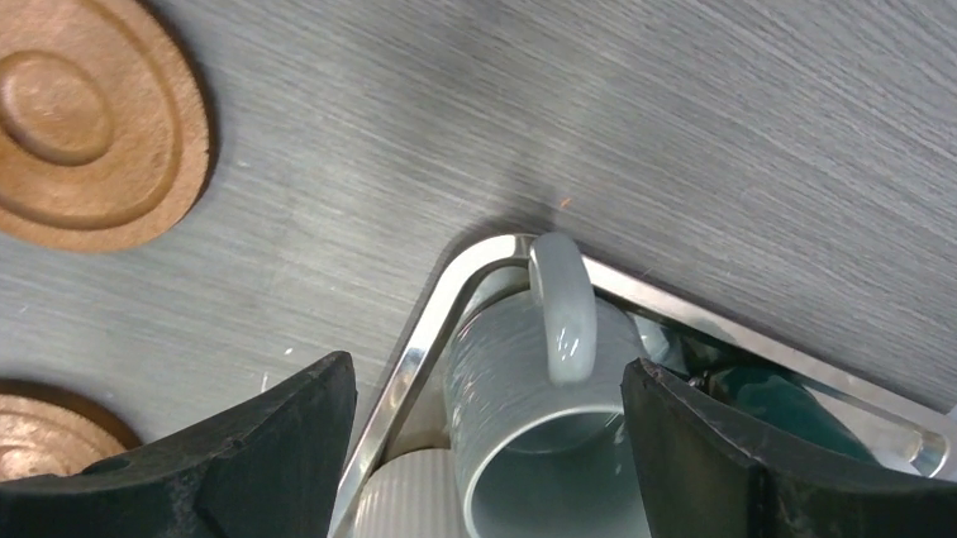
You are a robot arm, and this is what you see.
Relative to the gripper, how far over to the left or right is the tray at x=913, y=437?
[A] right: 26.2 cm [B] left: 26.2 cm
[A]
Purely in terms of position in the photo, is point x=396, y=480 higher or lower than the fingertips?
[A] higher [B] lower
[B]
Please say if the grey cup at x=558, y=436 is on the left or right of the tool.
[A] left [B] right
[B]
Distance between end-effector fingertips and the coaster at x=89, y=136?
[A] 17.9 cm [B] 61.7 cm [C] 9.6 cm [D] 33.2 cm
[A]
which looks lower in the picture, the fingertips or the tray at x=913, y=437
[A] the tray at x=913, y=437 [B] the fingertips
[A]
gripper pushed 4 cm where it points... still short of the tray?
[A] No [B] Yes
[B]
